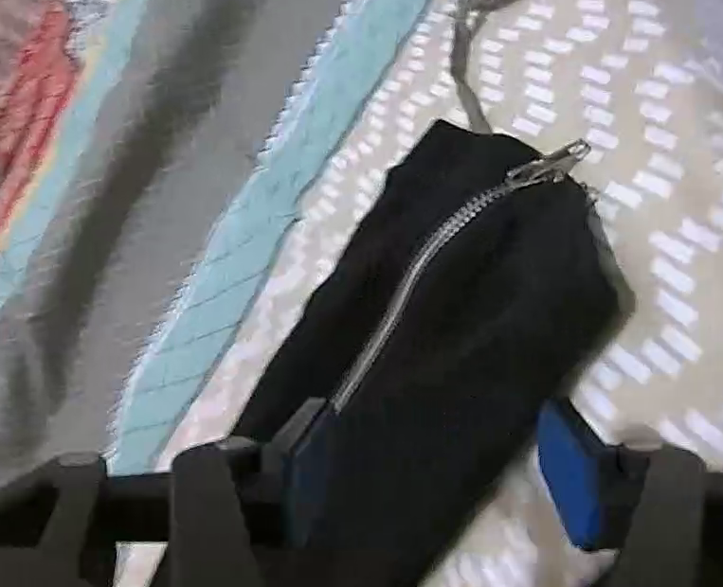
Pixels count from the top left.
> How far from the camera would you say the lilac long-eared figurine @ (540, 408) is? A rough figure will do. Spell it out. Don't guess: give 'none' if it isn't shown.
none
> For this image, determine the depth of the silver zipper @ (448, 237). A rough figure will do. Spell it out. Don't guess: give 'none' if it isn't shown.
twenty centimetres
